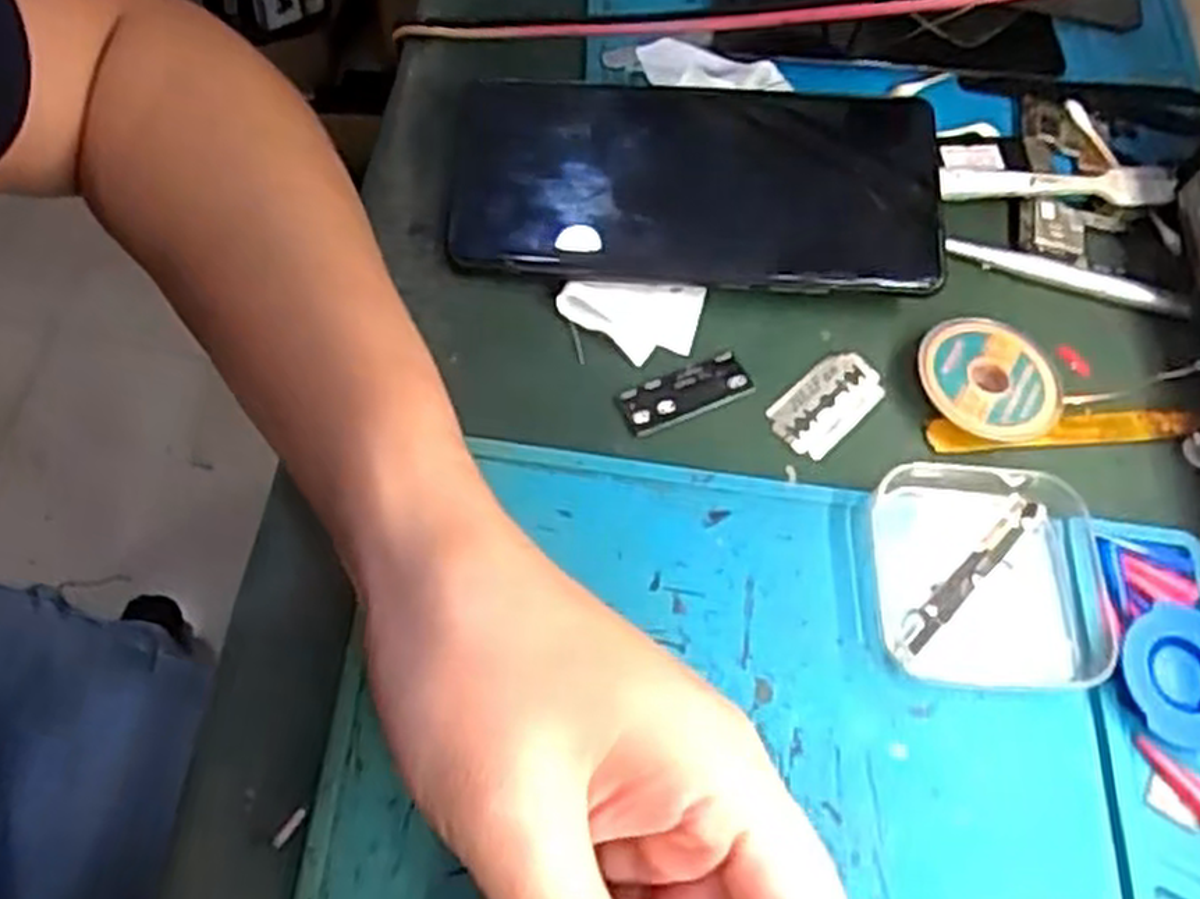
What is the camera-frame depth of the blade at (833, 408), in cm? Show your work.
Edges: (783, 443), (868, 363)
Actual span parallel to the image plane: about 3.8 cm
Apparent span = sqrt((868 - 783)^2 + (443 - 363)^2) = 117 px
Focal length: about 1040 px
Depth = focal length * actual span / apparent span = 1040 * 3.8 / 117 = 33.8 cm
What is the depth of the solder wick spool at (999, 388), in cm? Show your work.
Edges: (919, 381), (1059, 381)
Actual span parallel to the image plane: about 4.5 cm
Apparent span = 1059 - 919 = 140 px
Depth = focal length * actual span / apparent span = 1040 * 4.5 / 140 = 33.4 cm
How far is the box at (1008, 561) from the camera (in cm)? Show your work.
Edges: (874, 575), (1103, 575)
Actual span parallel to the image plane: about 6.7 cm
Apparent span = 1103 - 874 = 229 px
Depth = focal length * actual span / apparent span = 1040 * 6.7 / 229 = 30.4 cm
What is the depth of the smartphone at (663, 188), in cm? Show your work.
Edges: (451, 175), (941, 201)
Actual span parallel to the image plane: about 16.9 cm
Apparent span = sqrt((941 - 451)^2 + (201 - 175)^2) = 491 px
Depth = focal length * actual span / apparent span = 1040 * 16.9 / 491 = 35.8 cm
